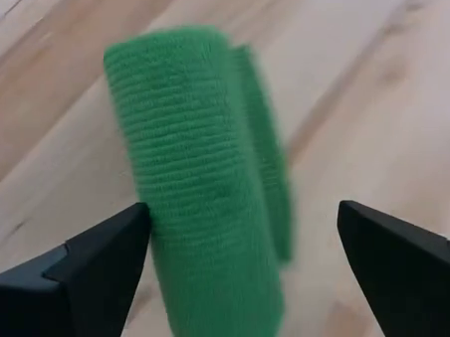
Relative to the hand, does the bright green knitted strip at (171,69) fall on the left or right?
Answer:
Left
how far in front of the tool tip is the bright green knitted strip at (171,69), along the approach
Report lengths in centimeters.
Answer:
Approx. 0.8 centimeters
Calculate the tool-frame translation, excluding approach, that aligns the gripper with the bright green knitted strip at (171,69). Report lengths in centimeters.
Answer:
Left 2.4 centimeters, up 4.8 centimeters
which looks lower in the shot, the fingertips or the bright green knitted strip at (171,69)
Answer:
The fingertips
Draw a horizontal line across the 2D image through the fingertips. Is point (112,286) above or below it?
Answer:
Below
